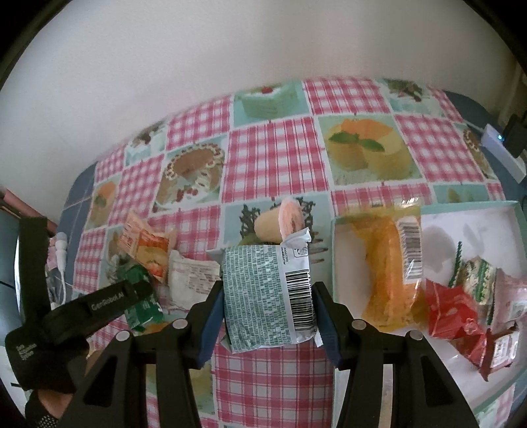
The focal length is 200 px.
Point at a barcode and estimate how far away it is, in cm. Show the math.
Position in the image: (299, 280)
Edge pixels: (290, 302), (312, 298)
Apparent size = √((312 - 290)² + (302 - 298)²) = 22 px
Real size ≈ 1.1 cm
Distance from the camera = focal length × real size / apparent size = 200 × 1.1 / 22 = 10.0 cm
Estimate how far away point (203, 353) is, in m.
0.065
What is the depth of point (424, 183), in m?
0.178
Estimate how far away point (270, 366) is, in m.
0.156
